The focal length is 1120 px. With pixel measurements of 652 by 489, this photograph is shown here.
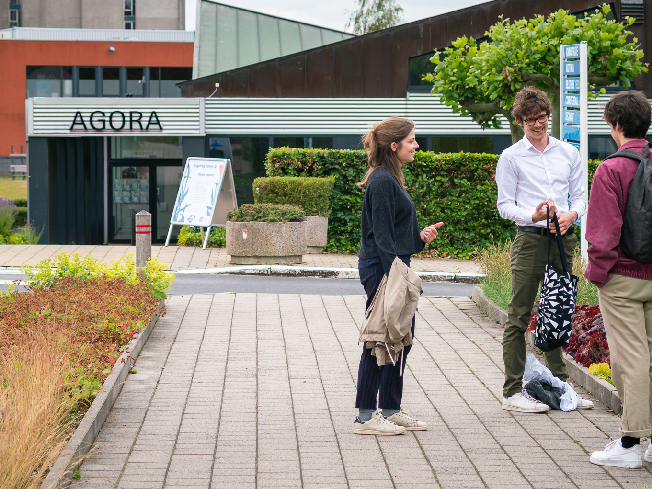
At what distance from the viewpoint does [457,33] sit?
26869 mm

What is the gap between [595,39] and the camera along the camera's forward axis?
1661 centimetres

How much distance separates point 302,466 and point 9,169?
2434 inches

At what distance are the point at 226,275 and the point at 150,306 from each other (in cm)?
671

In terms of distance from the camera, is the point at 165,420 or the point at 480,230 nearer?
the point at 165,420

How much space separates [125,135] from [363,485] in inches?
895

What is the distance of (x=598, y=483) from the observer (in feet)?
18.7

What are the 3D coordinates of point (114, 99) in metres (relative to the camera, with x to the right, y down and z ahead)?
(-5.25, -3.60, 28.01)

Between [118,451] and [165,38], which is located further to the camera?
[165,38]

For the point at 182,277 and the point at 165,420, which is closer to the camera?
the point at 165,420

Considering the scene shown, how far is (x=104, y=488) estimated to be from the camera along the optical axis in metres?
5.54

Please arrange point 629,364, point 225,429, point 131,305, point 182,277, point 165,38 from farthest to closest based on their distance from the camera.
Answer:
point 165,38 > point 182,277 > point 131,305 > point 225,429 > point 629,364

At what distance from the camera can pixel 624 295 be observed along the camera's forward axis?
579cm

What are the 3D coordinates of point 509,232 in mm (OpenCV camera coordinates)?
(3650, -239, 22283)

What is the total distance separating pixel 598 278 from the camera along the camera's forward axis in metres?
5.85

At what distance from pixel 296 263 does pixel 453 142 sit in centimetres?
948

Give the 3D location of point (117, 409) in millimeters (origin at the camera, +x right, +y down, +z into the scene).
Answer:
(-1343, 1065, 7297)

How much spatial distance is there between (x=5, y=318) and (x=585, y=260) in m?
5.98

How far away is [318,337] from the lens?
423 inches

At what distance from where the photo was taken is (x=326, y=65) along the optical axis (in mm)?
27417

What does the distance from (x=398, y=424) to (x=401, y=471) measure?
900 millimetres

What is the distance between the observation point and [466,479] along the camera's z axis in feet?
18.9

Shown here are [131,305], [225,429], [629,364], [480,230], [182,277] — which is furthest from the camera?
[480,230]
